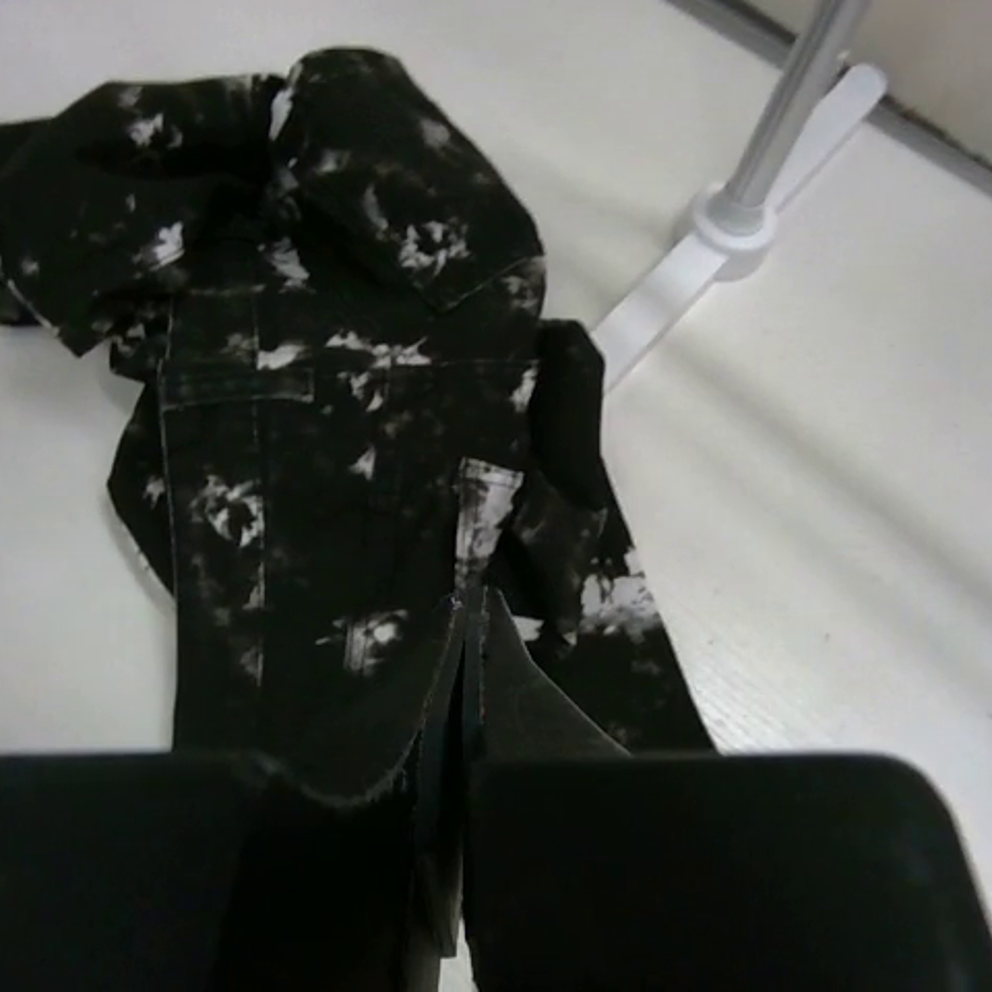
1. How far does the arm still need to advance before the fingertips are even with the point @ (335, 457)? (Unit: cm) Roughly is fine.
16
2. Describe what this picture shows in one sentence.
A dark gripper reaches over a crumpled black garment with white splotches lying on a white surface, next to a white stand with a grey pole.
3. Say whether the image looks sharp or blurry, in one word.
Blurry
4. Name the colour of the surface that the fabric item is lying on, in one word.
White
